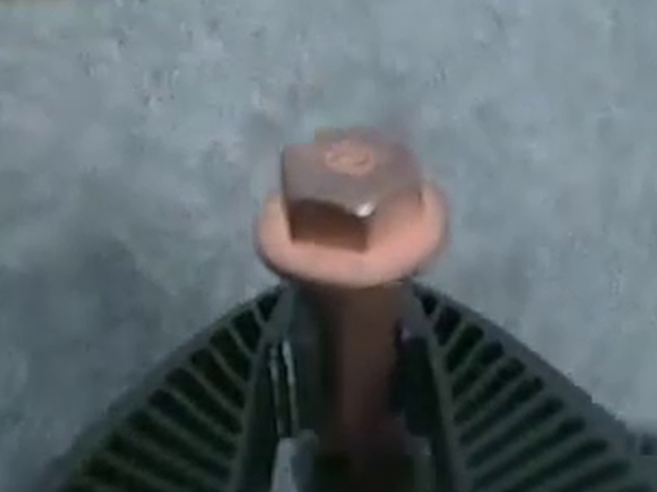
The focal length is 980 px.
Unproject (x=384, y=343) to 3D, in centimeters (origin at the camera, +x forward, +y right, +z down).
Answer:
(11.6, 0.7, 1.1)

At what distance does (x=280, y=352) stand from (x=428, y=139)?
19.9cm

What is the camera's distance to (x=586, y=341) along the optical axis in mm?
329

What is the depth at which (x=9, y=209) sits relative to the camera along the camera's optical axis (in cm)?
22.8

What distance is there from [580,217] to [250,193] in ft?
0.433

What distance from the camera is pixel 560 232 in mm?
333

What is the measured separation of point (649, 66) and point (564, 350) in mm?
143

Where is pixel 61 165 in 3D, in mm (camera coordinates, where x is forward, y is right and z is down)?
(237, -63, -19)

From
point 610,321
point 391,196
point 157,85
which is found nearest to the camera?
point 391,196

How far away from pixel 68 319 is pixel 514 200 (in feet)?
0.508

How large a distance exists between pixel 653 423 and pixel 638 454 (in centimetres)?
26.2

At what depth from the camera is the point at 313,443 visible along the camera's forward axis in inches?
4.86

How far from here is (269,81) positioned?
10.92 inches

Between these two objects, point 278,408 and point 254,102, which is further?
point 254,102

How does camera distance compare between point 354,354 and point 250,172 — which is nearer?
point 354,354

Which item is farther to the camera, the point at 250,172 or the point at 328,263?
the point at 250,172

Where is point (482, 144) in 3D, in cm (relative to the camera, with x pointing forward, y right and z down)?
(32.1, 5.1, -3.3)

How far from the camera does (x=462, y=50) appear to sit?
32.7 centimetres

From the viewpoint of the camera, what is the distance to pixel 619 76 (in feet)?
1.245

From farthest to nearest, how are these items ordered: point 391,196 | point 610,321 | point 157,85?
point 610,321
point 157,85
point 391,196

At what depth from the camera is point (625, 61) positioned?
38.7 centimetres

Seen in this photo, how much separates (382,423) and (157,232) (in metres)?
0.138

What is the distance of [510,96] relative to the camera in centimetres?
33.6
